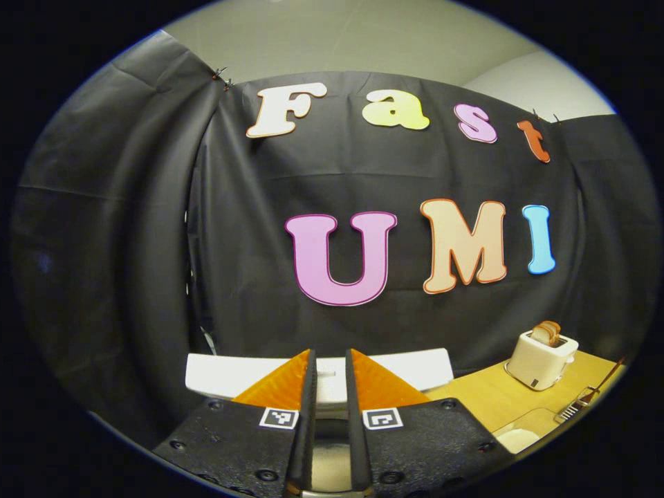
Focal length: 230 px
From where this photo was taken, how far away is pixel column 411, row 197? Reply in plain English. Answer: In camera coordinates, pixel column 411, row 197 has a depth of 0.592 m.
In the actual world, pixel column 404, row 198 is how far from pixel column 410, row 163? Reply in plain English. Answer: Taking depth into account, pixel column 404, row 198 and pixel column 410, row 163 are 0.135 m apart.
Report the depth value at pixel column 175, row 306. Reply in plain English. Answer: The camera is separated from pixel column 175, row 306 by 0.454 m.
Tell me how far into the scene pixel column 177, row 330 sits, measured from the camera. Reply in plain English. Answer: Pixel column 177, row 330 appears at a camera distance of 0.443 m.
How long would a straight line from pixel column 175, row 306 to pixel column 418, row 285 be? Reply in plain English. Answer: In the real scene, pixel column 175, row 306 and pixel column 418, row 285 are separated by 0.674 m, point to point.
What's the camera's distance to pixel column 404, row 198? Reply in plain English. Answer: The camera is separated from pixel column 404, row 198 by 0.593 m.
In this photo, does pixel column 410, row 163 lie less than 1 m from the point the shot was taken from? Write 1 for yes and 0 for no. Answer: 1
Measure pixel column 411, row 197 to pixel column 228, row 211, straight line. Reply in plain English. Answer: The distance of pixel column 411, row 197 from pixel column 228, row 211 is about 0.529 m.
